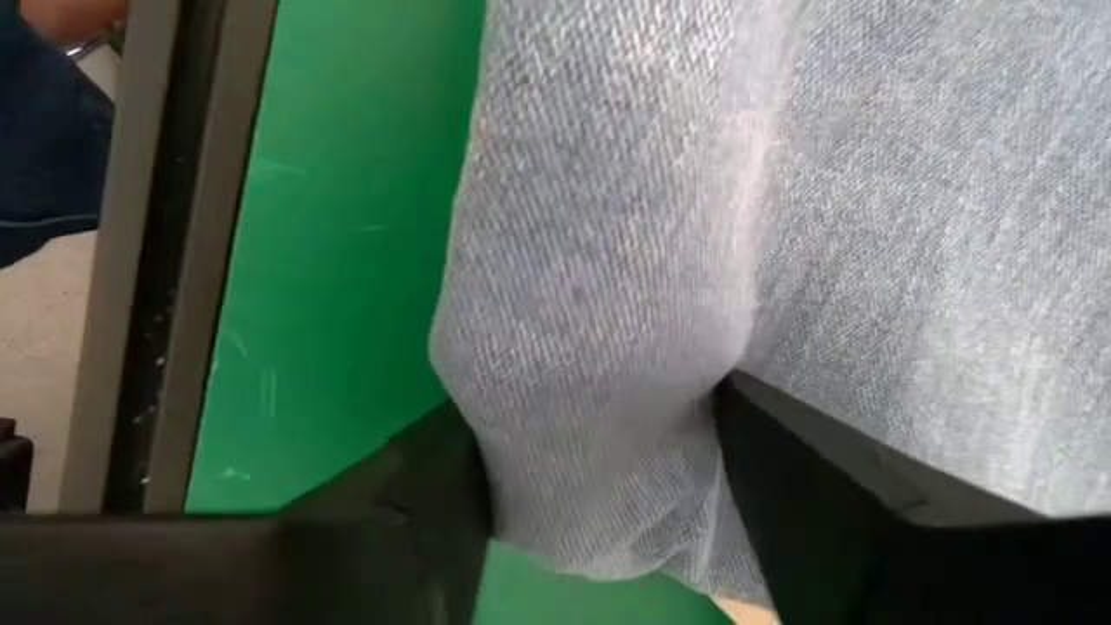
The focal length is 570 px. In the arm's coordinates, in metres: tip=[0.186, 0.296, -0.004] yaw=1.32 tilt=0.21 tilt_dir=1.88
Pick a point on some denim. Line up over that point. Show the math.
Denim: at (785, 188)
Going straight down, the gripper lands at: (608, 410)
Offset right in the image ~ 0.031 m
Offset up in the image ~ 0.042 m
Image right, in the arm's axes = (cos(yaw), sin(yaw)) = (cos(1.32), sin(1.32)) = (0.248, 0.969)
Image up, in the arm's axes = (-sin(yaw), cos(yaw)) = (-0.969, 0.248)
Move = offset right * image right + offset up * image up = 0.031 * (0.248, 0.969) + 0.042 * (-0.969, 0.248) = (-0.033, 0.040) m
Target = tip + move = (0.186, 0.296) + (-0.033, 0.040) = (0.153, 0.336) m
Distance to move = sqrt((-0.033)**2 + 0.040**2) = 0.052 m
Lined up before the move (within 0.02 m)? 0.052 >= 0.02, so no
